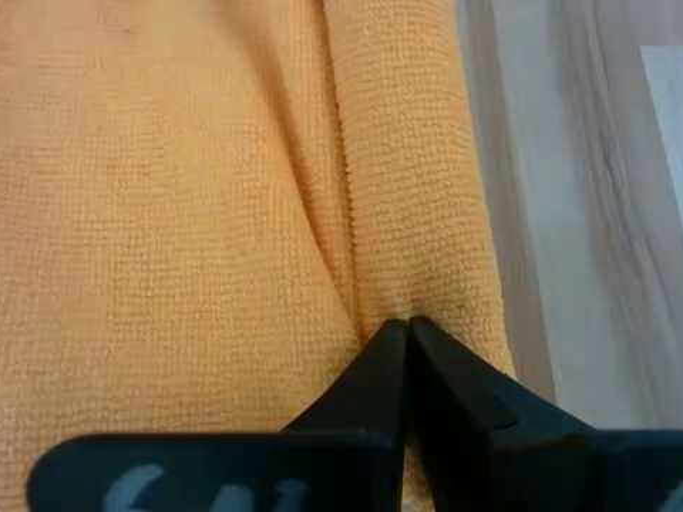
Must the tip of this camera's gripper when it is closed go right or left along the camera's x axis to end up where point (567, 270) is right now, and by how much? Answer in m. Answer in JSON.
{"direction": "right", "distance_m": 0.041}

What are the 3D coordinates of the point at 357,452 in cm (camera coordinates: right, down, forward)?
(0.1, 1.5, 3.5)

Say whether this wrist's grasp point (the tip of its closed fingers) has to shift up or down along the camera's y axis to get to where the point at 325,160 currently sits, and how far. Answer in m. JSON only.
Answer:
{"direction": "up", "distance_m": 0.044}

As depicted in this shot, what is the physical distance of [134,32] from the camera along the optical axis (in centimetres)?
12.3

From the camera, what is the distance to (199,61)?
122 mm

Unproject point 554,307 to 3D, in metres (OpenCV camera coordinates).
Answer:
(0.052, 0.013, 0.111)

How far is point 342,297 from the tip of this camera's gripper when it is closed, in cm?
1.8

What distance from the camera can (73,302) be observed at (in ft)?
0.36

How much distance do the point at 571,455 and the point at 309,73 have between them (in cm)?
10.6

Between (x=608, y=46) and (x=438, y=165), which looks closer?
(x=438, y=165)

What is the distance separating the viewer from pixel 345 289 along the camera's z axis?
11.1cm

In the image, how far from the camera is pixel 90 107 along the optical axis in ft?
0.40

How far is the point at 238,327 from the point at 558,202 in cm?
8.6

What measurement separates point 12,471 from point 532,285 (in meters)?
0.13

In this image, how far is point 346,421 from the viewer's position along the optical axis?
0.199 ft

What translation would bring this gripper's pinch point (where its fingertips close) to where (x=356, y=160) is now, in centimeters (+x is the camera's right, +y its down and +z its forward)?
(-1.1, -4.3, 0.1)

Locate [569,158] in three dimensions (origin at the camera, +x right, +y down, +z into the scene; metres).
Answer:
(0.060, -0.026, 0.119)

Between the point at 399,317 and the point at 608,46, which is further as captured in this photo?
the point at 608,46

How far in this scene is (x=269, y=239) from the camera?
11.2 cm

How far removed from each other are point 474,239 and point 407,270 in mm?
16

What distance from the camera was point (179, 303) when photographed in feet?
0.36

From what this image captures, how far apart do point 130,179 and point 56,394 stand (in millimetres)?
53

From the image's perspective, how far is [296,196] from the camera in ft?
0.38

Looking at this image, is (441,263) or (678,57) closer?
(441,263)

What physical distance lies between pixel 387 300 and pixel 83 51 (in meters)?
0.10
